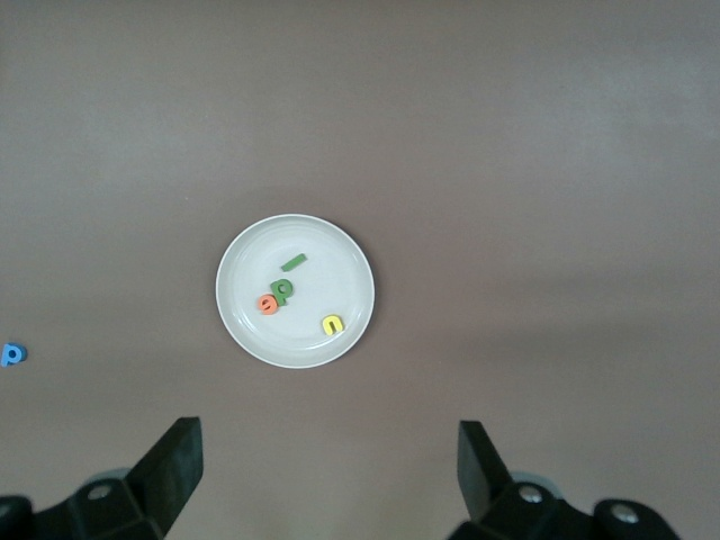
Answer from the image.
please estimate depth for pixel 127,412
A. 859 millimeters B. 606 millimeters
B. 606 millimeters
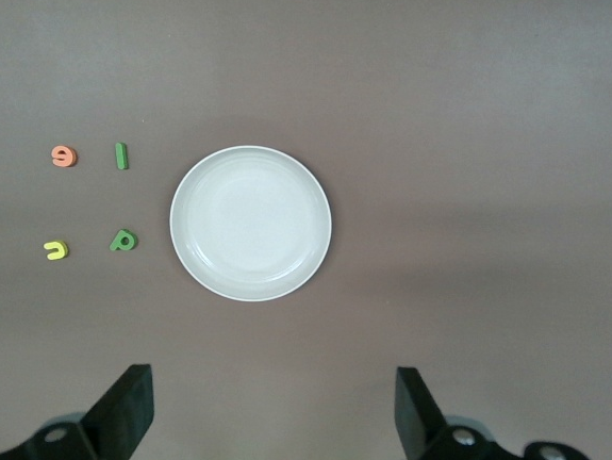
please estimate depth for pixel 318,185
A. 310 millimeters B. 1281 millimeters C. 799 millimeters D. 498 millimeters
D. 498 millimeters
